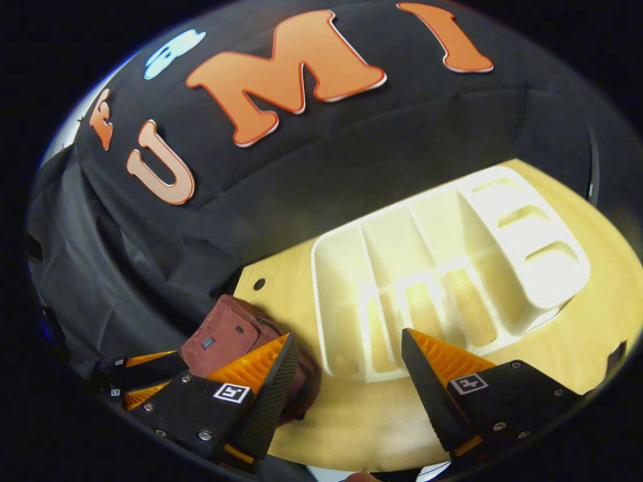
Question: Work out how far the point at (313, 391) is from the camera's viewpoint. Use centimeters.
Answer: 27.8 cm

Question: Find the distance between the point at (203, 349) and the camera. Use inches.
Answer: 14.9 in

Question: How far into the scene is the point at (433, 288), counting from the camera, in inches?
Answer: 12.9 in

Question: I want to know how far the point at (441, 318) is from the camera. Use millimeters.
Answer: 282 mm

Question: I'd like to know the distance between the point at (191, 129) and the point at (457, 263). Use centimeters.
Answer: 63.6 cm

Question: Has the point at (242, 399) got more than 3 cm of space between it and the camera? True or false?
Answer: true

